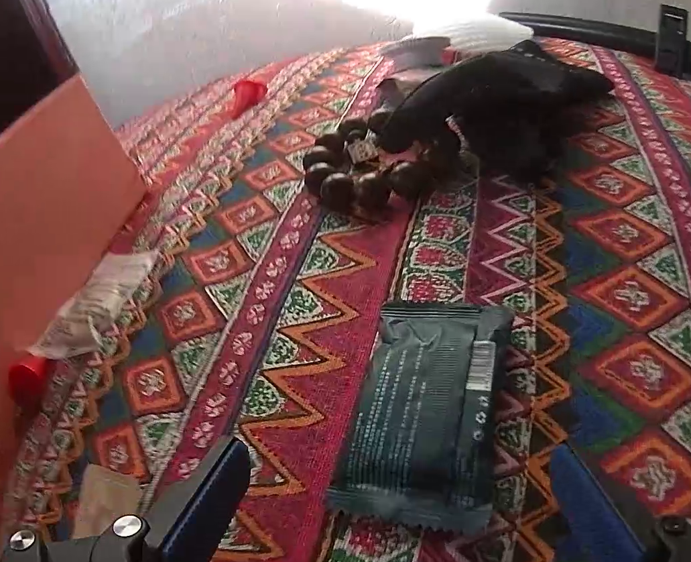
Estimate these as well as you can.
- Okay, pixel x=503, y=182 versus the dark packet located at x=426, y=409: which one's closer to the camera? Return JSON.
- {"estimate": "dark packet located at x=426, y=409"}
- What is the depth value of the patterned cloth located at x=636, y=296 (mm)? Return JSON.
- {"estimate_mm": 146}
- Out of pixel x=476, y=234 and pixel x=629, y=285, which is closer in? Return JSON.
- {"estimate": "pixel x=629, y=285"}
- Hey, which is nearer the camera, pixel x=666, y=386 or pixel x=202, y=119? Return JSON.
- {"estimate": "pixel x=666, y=386"}
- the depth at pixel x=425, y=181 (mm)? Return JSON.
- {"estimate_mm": 219}
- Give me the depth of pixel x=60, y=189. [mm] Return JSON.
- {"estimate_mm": 237}
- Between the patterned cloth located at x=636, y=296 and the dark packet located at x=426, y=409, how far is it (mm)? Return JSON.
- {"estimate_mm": 108}
